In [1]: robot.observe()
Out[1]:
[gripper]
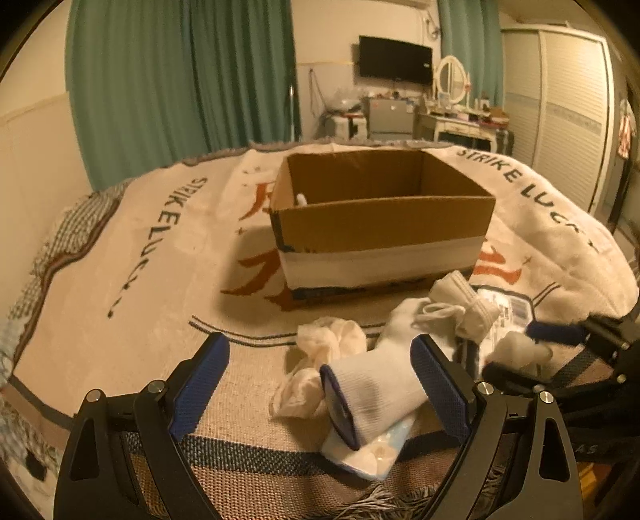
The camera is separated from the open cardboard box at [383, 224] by 7.7 inches.
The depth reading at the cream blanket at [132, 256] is 12.1 inches.
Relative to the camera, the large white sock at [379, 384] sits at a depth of 5.3 inches.
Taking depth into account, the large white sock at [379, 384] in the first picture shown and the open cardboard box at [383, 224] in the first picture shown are 4.9 inches apart.
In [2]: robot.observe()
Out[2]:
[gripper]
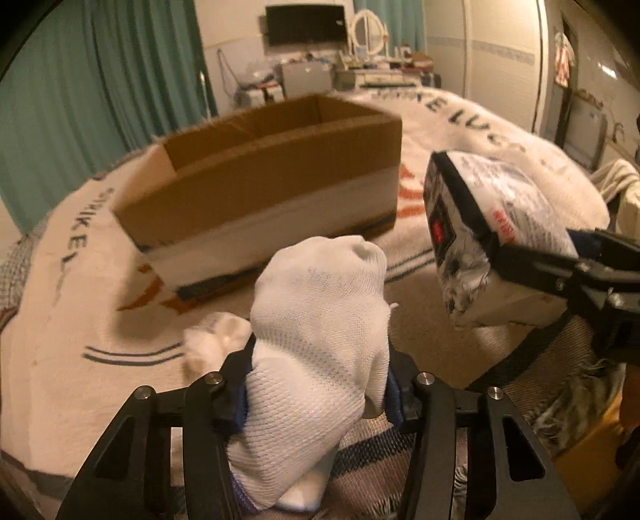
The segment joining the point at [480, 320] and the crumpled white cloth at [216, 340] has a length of 6.0 inches.
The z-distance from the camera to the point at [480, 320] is 4.2 inches.
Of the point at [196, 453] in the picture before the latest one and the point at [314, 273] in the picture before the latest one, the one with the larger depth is the point at [314, 273] in the picture before the latest one.
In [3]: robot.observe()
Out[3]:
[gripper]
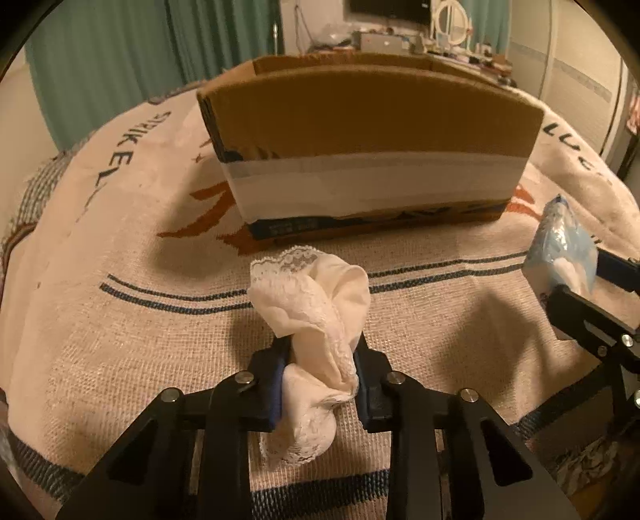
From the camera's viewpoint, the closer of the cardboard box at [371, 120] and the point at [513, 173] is the cardboard box at [371, 120].
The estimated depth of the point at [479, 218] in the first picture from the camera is 7.9 inches.
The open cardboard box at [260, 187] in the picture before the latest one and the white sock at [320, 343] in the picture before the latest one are 4.2 inches apart.
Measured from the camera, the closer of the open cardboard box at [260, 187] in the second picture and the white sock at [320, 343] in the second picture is the white sock.
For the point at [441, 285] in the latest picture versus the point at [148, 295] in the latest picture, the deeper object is the point at [441, 285] in the latest picture.
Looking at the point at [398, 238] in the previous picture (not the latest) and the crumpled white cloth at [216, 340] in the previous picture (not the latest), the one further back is the point at [398, 238] in the previous picture (not the latest).
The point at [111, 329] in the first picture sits 6.9 inches from the camera.
